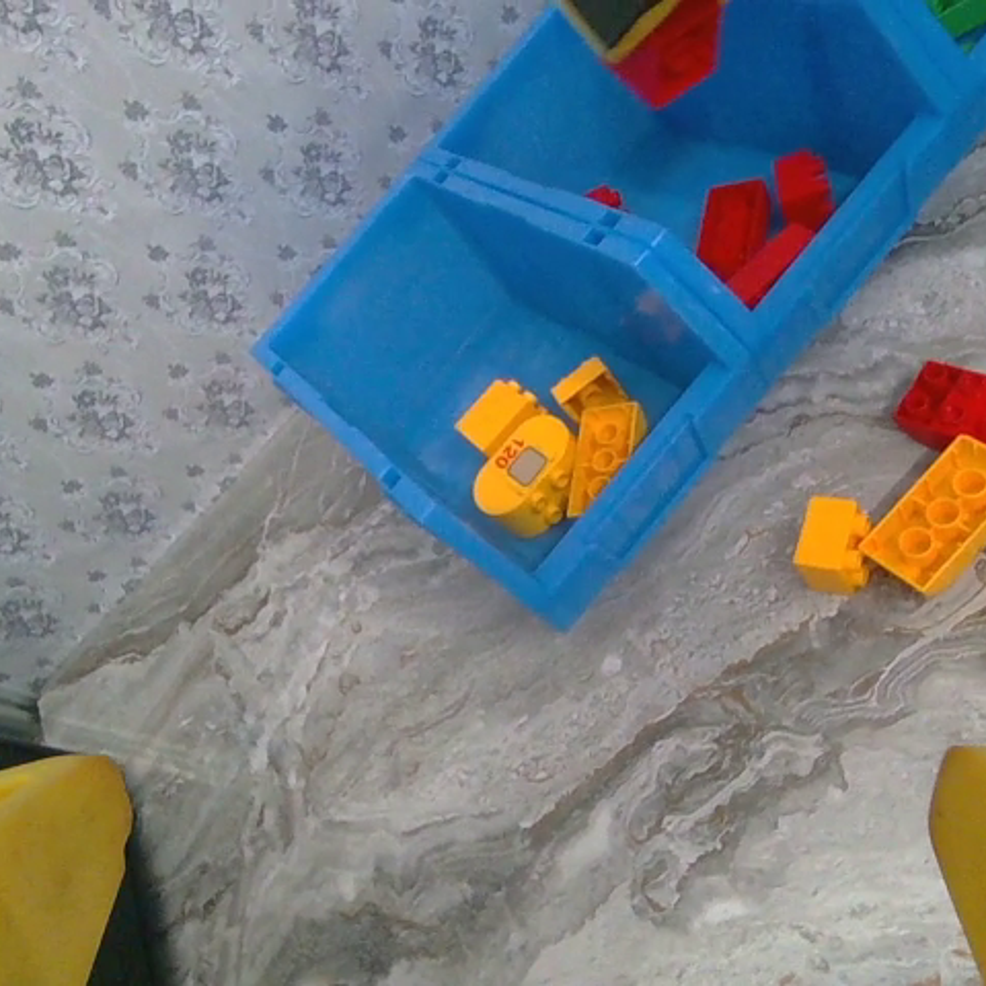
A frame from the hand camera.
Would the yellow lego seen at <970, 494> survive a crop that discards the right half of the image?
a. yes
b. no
b
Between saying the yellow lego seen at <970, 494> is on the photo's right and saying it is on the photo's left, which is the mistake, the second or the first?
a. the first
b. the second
b
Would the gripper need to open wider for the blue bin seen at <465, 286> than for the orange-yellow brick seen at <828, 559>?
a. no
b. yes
b
